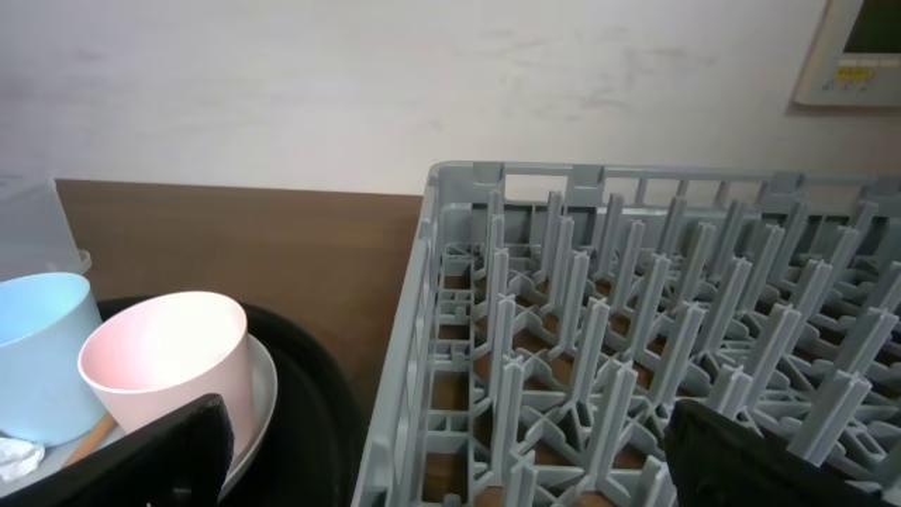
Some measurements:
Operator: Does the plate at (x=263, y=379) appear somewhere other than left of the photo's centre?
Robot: No.
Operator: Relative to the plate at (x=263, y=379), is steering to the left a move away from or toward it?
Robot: Toward.
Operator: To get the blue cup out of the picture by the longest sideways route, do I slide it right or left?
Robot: Right.
